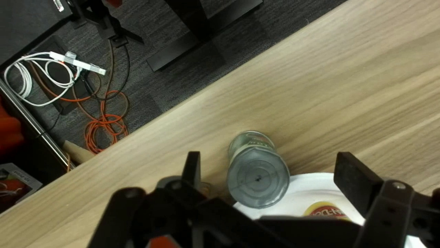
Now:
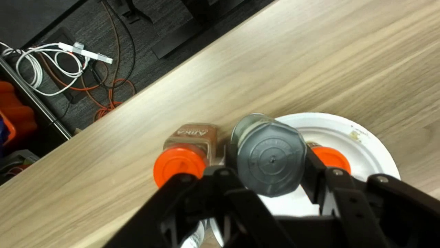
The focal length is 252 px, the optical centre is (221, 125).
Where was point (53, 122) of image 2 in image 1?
[41, 134]
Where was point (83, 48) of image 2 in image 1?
[75, 58]
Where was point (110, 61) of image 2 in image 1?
[103, 72]
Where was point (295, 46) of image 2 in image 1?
[307, 94]
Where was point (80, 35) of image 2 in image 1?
[73, 44]
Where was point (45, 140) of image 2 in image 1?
[32, 153]
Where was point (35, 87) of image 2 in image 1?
[23, 97]
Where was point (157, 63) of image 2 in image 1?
[152, 75]
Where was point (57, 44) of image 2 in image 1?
[48, 53]
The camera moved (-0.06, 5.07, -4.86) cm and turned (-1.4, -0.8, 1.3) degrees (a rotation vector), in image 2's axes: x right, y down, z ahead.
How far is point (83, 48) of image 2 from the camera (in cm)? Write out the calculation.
Match in image 1: (75, 58)
Lens distortion: small
Without the rotation = (75, 58) rotated by (1.4, 0.8, -1.3) degrees = (77, 55)
Parallax in y = 55 - 48 = 7 px, too small to triangulate
Depth ≈ 133.9 cm
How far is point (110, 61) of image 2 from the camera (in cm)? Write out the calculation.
Match in image 1: (103, 72)
Lens distortion: small
Without the rotation = (103, 72) rotated by (1.4, 0.8, -1.3) degrees = (105, 69)
Parallax in y = 69 - 61 = 8 px, too small to triangulate
Depth ≈ 134.6 cm
